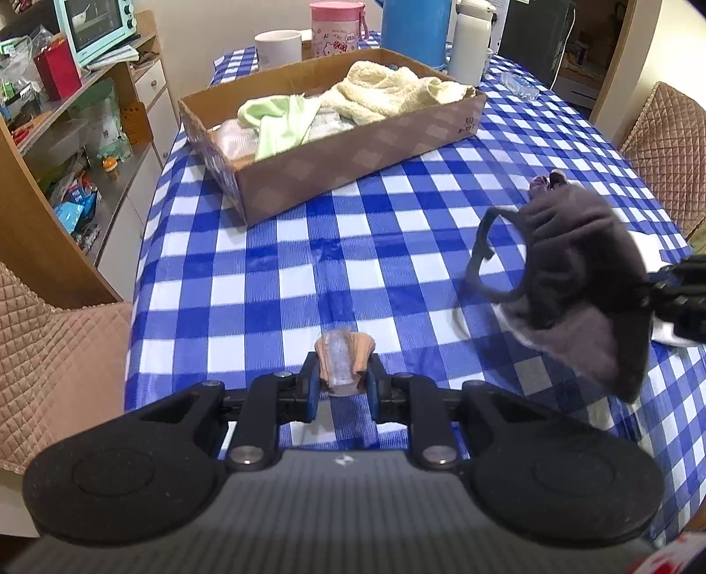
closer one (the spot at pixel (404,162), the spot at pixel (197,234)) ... the spot at pixel (197,234)
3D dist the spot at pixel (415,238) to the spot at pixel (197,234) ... 20.0 centimeters
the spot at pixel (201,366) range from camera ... 21.2 centimeters
